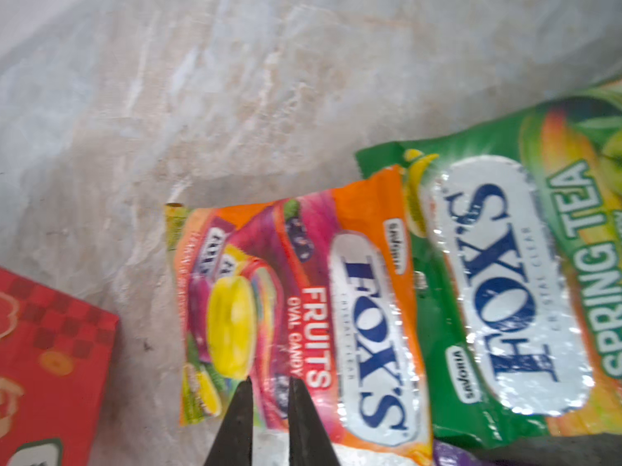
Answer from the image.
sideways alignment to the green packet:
10 centimeters right
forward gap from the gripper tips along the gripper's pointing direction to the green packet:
4 centimeters
